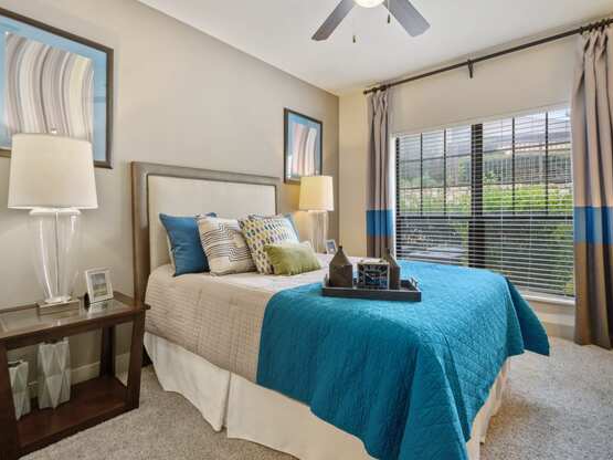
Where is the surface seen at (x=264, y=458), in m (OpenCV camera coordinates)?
(-0.19, 1.01, 1.50)

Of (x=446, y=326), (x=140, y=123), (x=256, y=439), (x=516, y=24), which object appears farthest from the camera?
(x=516, y=24)

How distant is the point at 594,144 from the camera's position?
2.79 m

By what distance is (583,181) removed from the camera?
2.87m

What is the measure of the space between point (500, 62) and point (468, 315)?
2920 mm

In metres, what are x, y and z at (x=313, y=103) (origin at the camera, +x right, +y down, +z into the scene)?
(0.07, -1.49, 4.03)

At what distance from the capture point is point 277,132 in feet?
11.6

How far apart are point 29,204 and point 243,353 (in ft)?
4.07

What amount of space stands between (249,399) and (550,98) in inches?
135

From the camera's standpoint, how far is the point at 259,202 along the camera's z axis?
3.20 metres

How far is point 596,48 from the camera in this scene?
9.18ft

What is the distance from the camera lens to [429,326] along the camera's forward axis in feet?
3.91

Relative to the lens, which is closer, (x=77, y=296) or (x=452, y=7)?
(x=77, y=296)

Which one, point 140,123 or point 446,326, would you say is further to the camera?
point 140,123

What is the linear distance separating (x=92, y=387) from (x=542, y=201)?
387cm

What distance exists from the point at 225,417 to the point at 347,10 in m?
2.38

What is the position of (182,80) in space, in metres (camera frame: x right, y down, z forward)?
(-0.99, -1.20, 2.67)

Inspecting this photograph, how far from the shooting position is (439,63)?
141 inches

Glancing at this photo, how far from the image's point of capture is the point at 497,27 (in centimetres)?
293

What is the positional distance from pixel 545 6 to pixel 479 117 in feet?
3.21

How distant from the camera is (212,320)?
177 centimetres

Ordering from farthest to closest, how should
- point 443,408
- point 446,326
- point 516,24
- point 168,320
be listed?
point 516,24 → point 168,320 → point 446,326 → point 443,408
